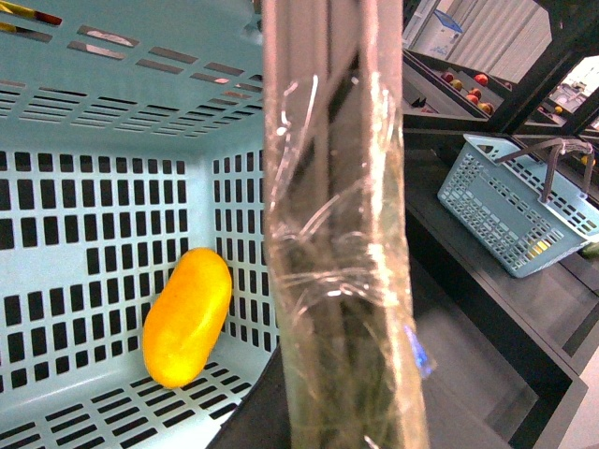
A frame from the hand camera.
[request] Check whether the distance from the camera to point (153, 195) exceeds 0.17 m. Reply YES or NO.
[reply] YES.
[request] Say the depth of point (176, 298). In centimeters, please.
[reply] Around 31.7 cm.
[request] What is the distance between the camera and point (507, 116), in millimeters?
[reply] Around 1362 mm.
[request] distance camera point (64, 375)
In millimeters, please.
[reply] Around 301 mm.
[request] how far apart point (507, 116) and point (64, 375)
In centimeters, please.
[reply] Around 152.6 cm.
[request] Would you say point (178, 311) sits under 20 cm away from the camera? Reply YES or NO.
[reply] NO.
